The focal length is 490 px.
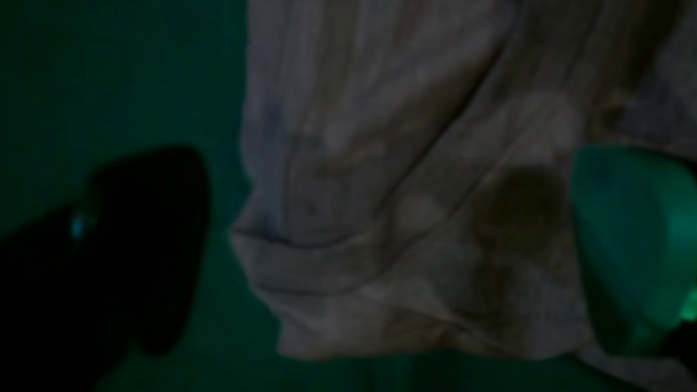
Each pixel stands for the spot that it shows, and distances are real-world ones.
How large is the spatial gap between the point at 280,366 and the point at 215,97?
14.1 cm

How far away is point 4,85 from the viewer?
0.200 meters

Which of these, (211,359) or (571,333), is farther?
(211,359)

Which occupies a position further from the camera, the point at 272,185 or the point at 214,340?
the point at 214,340

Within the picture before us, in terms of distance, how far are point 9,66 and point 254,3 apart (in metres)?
0.103

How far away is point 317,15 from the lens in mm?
154

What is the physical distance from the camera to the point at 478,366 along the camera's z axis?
0.218 metres

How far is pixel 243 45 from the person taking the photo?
0.168 meters

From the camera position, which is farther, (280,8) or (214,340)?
(214,340)

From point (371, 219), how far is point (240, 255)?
2.29 inches

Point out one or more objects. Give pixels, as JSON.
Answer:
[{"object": "T-shirt", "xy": [444, 143]}]

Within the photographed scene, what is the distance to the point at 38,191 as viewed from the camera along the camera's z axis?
0.748 feet

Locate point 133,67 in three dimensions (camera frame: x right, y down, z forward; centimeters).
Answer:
(-7.5, -4.5, 18.2)

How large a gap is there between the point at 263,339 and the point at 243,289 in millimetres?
32

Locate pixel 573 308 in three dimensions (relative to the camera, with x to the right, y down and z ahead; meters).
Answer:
(0.086, 0.043, 0.179)

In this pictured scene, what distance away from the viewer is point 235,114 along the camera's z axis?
0.601ft

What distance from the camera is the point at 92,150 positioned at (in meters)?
0.208

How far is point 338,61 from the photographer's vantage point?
0.520 feet
